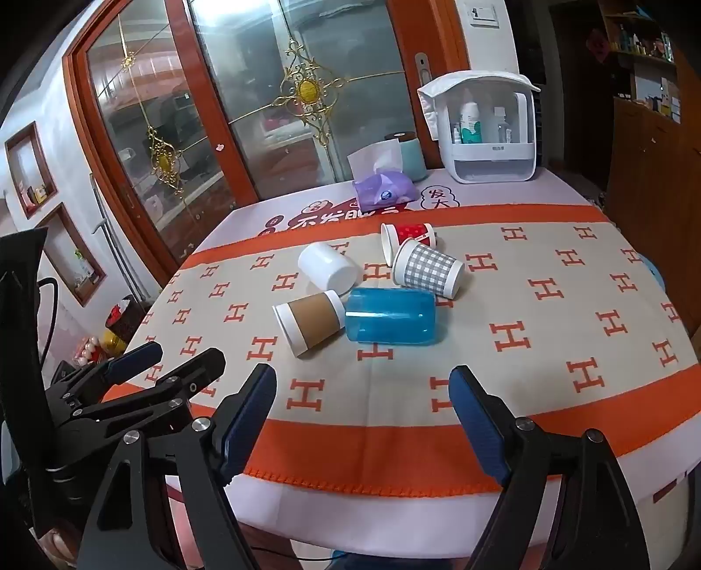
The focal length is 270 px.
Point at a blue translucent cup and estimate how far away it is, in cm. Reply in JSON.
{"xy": [390, 321], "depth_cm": 31.3}
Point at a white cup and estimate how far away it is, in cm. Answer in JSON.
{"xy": [327, 265], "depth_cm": 41.0}
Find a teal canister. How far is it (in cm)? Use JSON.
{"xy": [412, 156], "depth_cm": 64.7}
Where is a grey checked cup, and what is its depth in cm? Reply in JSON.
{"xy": [428, 268], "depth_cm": 35.0}
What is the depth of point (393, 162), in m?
0.585
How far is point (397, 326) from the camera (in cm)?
31.3
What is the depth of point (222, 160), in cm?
78.6
